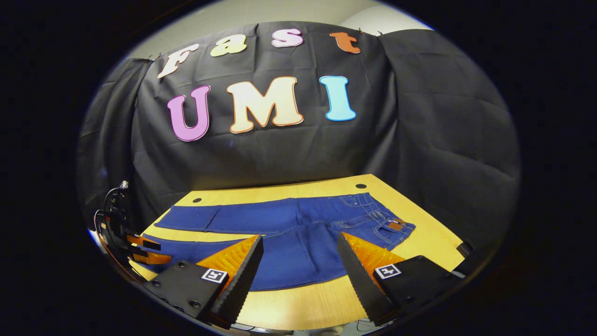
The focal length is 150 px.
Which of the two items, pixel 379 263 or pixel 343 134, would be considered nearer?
pixel 379 263

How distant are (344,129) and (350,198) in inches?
15.23

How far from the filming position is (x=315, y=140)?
0.690m

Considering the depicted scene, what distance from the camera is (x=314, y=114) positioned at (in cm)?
64.5

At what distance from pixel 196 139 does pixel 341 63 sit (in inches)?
34.62

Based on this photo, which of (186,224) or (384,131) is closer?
(186,224)

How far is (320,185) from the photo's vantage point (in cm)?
70.5

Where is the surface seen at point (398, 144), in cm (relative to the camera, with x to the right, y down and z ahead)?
(61.0, -19.0, 75.8)

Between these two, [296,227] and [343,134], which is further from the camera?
[343,134]

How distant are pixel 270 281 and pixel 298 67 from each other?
0.906 metres

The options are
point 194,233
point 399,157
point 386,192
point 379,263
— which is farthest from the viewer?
point 399,157

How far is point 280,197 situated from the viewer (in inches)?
24.66

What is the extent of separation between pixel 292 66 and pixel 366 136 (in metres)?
0.562

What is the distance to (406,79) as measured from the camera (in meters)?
0.546

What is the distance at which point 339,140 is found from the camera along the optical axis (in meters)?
0.704

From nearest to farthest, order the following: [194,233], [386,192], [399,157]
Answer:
[194,233]
[386,192]
[399,157]

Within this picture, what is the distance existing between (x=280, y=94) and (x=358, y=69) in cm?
48.7

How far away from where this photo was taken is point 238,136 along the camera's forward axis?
0.636m

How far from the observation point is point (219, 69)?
503 millimetres

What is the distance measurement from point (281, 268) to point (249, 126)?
0.627 metres

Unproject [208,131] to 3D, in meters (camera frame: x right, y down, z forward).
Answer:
(-0.439, -0.219, 0.605)

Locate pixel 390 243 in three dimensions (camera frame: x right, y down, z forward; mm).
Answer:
(232, 208, 288)

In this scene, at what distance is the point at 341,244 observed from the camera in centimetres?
12.6
